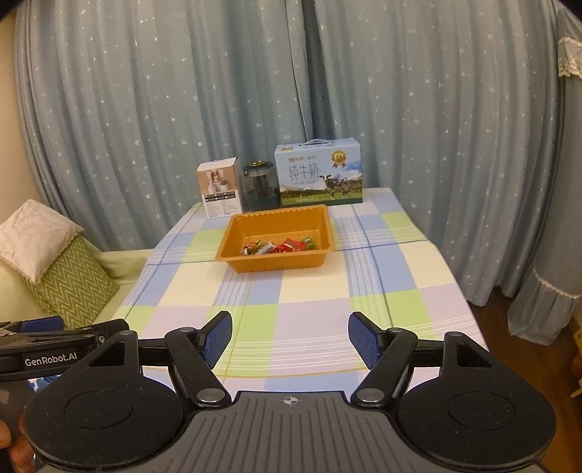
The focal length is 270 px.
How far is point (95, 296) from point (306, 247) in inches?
41.77

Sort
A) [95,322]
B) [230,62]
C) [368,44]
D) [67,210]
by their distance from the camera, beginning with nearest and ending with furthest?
[368,44] → [230,62] → [95,322] → [67,210]

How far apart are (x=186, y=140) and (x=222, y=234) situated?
48.8 cm

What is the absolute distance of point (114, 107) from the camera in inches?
35.32

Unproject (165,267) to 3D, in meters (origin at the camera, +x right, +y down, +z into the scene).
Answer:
(-0.354, 0.045, 0.716)

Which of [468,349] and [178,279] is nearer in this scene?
[468,349]

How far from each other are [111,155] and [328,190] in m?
1.062

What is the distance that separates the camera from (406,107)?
2.856 feet

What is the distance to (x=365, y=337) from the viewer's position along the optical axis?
106 mm

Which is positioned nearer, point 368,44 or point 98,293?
point 368,44

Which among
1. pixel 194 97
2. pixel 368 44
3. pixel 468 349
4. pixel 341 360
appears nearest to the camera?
pixel 468 349

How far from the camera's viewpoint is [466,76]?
767 mm

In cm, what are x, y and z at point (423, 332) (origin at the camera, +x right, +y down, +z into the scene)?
(23.7, 14.4, 42.9)

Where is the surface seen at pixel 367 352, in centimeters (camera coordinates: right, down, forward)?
(3.2, 4.1, 10.3)

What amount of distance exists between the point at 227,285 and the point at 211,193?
0.403 metres

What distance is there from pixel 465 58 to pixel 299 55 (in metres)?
0.689

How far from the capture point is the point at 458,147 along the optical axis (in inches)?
38.24

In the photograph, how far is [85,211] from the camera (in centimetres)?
118.6

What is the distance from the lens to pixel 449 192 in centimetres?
109.6

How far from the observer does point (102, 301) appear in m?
1.076

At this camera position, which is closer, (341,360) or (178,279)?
(341,360)

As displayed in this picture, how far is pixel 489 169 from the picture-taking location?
95.9cm

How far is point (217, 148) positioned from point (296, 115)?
0.354 m
